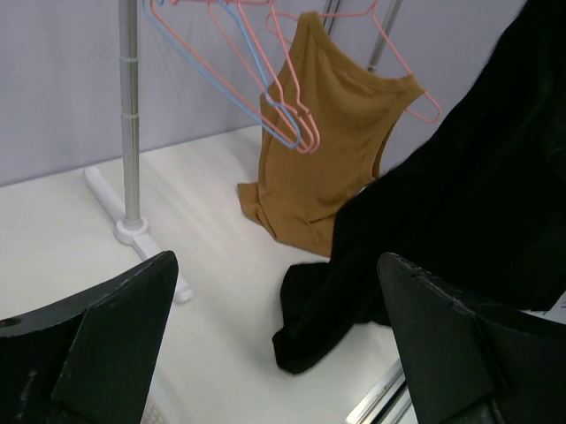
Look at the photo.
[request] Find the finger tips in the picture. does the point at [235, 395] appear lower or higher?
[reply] lower
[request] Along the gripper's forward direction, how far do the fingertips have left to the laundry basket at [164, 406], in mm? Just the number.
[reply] 20
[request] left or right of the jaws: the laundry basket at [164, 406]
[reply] left
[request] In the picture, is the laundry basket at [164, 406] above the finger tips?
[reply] no
